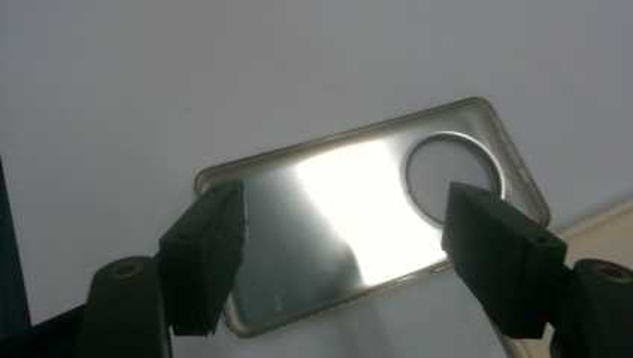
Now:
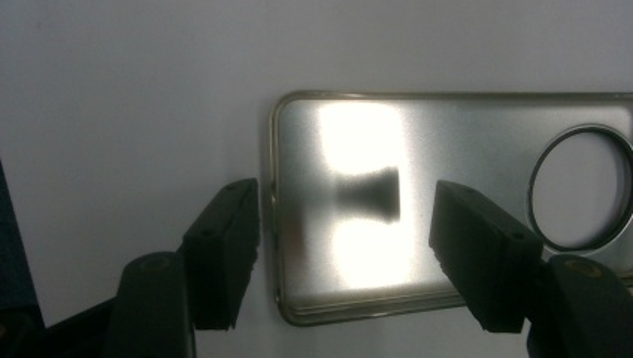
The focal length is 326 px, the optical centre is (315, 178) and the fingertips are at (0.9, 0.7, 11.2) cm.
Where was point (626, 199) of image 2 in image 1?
[495, 177]
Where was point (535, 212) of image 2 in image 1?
[423, 206]
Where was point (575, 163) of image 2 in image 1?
[438, 163]
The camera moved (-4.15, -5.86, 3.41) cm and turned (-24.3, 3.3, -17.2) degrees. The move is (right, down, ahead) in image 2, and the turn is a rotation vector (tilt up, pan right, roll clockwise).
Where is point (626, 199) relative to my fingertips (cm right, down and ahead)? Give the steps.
Same point in image 1: (495, 177)
Lens distortion: small
Corrected for the turn = (495, 177) rotated by (24.3, -3.3, 17.2) degrees = (494, 89)
Shift in x = 494 - 626 = -132 px
Pixels from centre = 494 - 315 = 179 px
Depth = (focal length * move right - pixels from centre * move ahead) / shift = (326 * (-4.15) - 179 * 3.41) / (-132) = (-1352.9 - 610.39) / (-132) = -1963.29 / (-132) = 14.9 cm
Right of the camera = (x - centre x) * depth / focal length = (626 - 315) * 14.9 / 326 = 14.2 cm
Down from the camera = (y - centre y) * depth / focal length = (199 - 178) * 14.9 / 326 = 1.0 cm
Offset = (right, down, depth) - fingertips = (14.2, 1.0, 14.9) - (0.9, 0.7, 11.2) = (13.3, 0.3, 3.7) cm
Would the fingertips close on that exact spot? no
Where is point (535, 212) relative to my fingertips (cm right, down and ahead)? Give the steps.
Same point in image 1: (423, 206)
Lens distortion: small
Corrected for the turn = (423, 206) rotated by (24.3, -3.3, 17.2) degrees = (414, 96)
Shift in x = 414 - 535 = -121 px
Pixels from centre = 414 - 315 = 99 px
Depth = (focal length * move right - pixels from centre * move ahead) / shift = (326 * (-4.15) - 99 * 3.41) / (-121) = (-1352.9 - 337.59) / (-121) = -1690.49 / (-121) = 14.0 cm
Right of the camera = (x - centre x) * depth / focal length = (535 - 315) * 14.0 / 326 = 9.4 cm
Down from the camera = (y - centre y) * depth / focal length = (212 - 178) * 14.0 / 326 = 1.5 cm
Offset = (right, down, depth) - fingertips = (9.4, 1.5, 14.0) - (0.9, 0.7, 11.2) = (8.5, 0.8, 2.8) cm
Would the fingertips close on that exact spot? no
